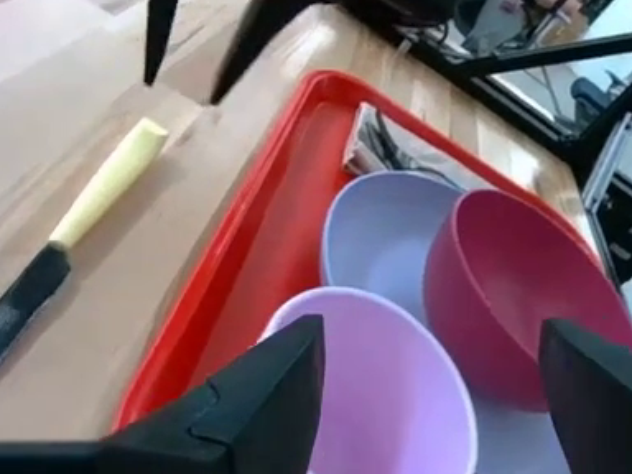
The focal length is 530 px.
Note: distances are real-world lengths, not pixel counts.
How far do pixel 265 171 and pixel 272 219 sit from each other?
0.103 ft

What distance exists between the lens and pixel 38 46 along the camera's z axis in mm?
366

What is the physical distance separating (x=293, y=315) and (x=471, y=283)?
0.113 metres

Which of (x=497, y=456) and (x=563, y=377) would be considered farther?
(x=497, y=456)

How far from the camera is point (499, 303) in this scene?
365mm

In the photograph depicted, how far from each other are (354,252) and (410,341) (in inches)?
5.84

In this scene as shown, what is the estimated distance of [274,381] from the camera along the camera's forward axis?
7.7 cm

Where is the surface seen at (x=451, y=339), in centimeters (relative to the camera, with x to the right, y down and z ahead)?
(7.4, 5.6, 28.2)

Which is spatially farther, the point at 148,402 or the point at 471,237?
the point at 471,237

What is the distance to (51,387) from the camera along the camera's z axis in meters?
0.231

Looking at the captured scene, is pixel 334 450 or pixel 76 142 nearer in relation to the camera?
pixel 334 450

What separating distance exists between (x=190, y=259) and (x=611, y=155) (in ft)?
2.101

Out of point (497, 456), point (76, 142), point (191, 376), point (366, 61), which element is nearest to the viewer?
point (191, 376)

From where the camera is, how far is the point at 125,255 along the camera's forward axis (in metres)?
0.291

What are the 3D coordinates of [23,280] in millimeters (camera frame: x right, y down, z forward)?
(-127, 19, 252)

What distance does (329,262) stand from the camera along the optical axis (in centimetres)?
31.7

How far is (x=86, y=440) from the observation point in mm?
223

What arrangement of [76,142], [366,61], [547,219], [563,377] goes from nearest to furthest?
[563,377] → [76,142] → [547,219] → [366,61]

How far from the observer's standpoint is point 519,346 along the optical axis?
250mm

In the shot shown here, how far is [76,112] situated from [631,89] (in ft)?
2.246

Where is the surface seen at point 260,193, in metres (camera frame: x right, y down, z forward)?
(-0.034, -0.028, 0.348)

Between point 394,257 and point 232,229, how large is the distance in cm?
13.2

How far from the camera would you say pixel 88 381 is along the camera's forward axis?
9.43 inches
